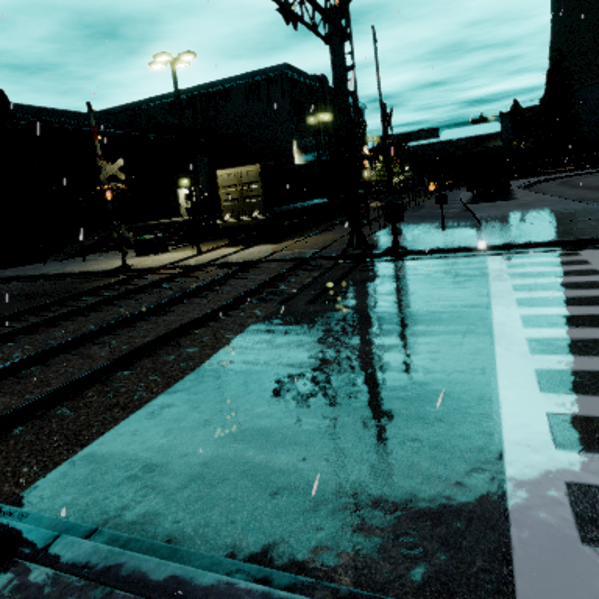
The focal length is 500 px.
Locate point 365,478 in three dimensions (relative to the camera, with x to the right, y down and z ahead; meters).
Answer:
(0.60, 1.72, 5.15)

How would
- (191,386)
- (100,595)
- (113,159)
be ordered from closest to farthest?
(100,595), (191,386), (113,159)

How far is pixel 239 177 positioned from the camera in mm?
26013

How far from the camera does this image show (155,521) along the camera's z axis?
15.2 ft

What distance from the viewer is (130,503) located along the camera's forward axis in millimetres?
4918

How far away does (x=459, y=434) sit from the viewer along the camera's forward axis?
587 centimetres

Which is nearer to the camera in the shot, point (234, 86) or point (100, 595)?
point (100, 595)

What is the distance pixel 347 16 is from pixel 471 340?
1441cm

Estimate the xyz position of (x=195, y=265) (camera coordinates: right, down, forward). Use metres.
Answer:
(-4.18, -1.36, 19.34)

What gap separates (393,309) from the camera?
11.3 m

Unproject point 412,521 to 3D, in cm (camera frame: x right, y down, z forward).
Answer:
(90, 183, 449)

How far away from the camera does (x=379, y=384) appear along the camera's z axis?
24.2 feet

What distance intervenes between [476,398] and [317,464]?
242 centimetres

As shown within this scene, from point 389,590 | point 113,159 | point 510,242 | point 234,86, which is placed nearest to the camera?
point 389,590

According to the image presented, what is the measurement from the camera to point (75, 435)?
6.25m

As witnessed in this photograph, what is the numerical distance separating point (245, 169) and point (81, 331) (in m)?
15.9

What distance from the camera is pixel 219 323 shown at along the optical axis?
439 inches

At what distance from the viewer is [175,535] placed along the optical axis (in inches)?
174

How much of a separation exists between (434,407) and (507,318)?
4.12 m

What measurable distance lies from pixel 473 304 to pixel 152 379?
6.83 meters

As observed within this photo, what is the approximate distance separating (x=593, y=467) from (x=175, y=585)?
389 cm

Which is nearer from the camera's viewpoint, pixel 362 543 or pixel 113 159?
pixel 362 543

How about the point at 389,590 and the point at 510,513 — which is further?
the point at 510,513
